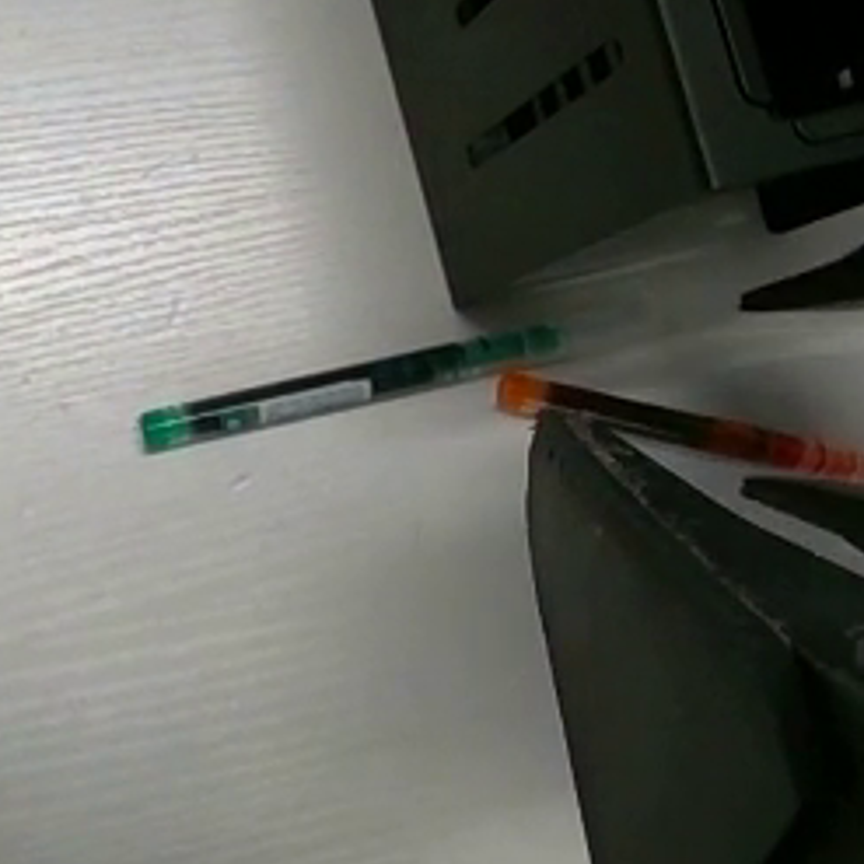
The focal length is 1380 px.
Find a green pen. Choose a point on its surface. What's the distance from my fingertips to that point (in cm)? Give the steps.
Where the fingertips would meet: pixel (179, 444), depth ≈ 14.9 cm
Green pen: pixel (390, 379), depth ≈ 35.6 cm
Ahead = object depth - fingertip depth = 35.6 - 14.9 = 20.7 cm
Right of the fingertips ≈ 4.7 cm
Down from the fingertips ≈ 0.6 cm
Distance = √(ahead² + right² + down²) = √(20.7² + 4.7² + 0.6²) = 21.2 cm
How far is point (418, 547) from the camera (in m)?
0.356
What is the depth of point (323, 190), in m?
0.368
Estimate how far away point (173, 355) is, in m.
0.352
